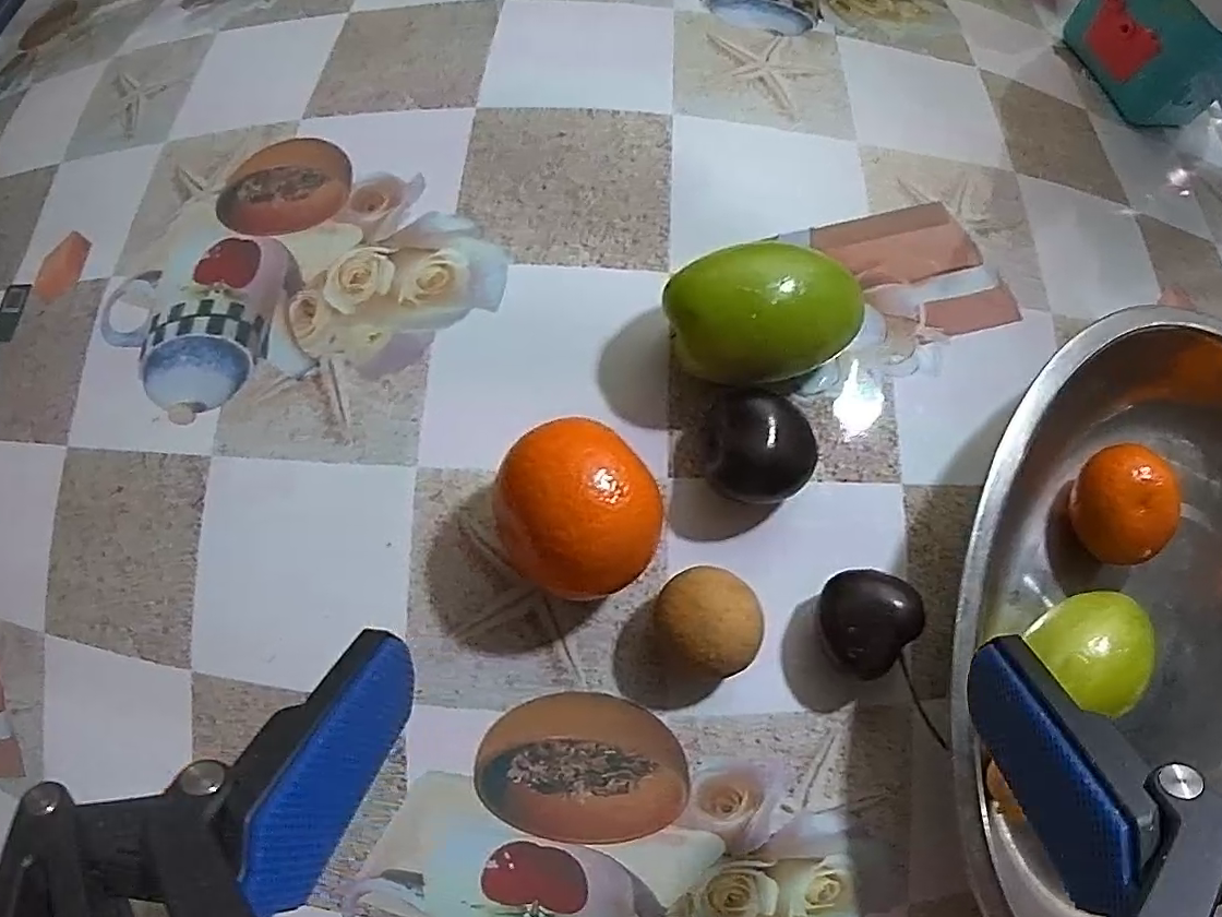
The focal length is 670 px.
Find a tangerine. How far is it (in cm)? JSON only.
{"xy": [577, 505], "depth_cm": 13.4}
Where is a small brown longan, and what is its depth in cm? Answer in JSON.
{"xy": [706, 619], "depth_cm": 14.6}
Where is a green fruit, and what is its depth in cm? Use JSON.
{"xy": [763, 311], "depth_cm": 15.8}
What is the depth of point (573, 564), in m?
0.14
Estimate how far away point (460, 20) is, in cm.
21.2
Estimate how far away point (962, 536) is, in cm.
18.2
